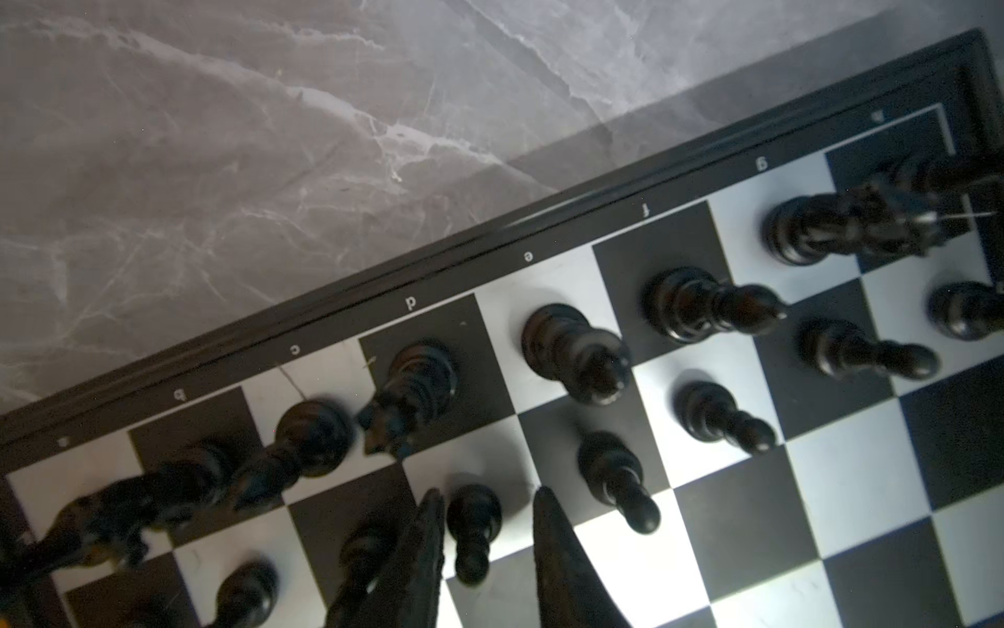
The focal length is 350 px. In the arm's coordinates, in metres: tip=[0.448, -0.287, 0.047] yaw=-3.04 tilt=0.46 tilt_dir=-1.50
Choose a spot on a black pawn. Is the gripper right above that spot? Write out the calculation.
Black pawn: at (472, 522)
Going straight down, the gripper lands at: (486, 511)
Gap right in the image: about -0.004 m
Gap up in the image: about -0.002 m
Image right, in the arm's axes = (cos(yaw), sin(yaw)) = (cos(-3.04), sin(-3.04)) = (-0.995, -0.101)
Image up, in the arm's axes = (-sin(yaw), cos(yaw)) = (0.101, -0.995)
Move = gap right * image right + gap up * image up = -0.004 * (-0.995, -0.101) + (-0.002) * (0.101, -0.995) = (0.004, 0.002) m
New position = tip + move = (0.448, -0.287) + (0.004, 0.002) = (0.452, -0.285) m
Distance to move = sqrt(0.004^2 + 0.002^2) = 0.004 m
Lined up (within 0.02 m)? 0.004 < 0.02, so yes
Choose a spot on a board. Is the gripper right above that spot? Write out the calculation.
Board: at (869, 490)
Going straight down, the gripper lands at: (486, 511)
Gap right in the image: about 0.114 m
Gap up in the image: about 0.000 m
Image right, in the arm's axes = (cos(yaw), sin(yaw)) = (cos(-3.04), sin(-3.04)) = (-0.995, -0.101)
Image up, in the arm's axes = (-sin(yaw), cos(yaw)) = (0.101, -0.995)
Move = gap right * image right + gap up * image up = 0.114 * (-0.995, -0.101) + 0.000 * (0.101, -0.995) = (-0.113, -0.012) m
New position = tip + move = (0.448, -0.287) + (-0.113, -0.012) = (0.335, -0.299) m
Distance to move = sqrt((-0.113)^2 + (-0.012)^2) = 0.114 m
Lined up (within 0.02 m)? 0.114 >= 0.02, so no
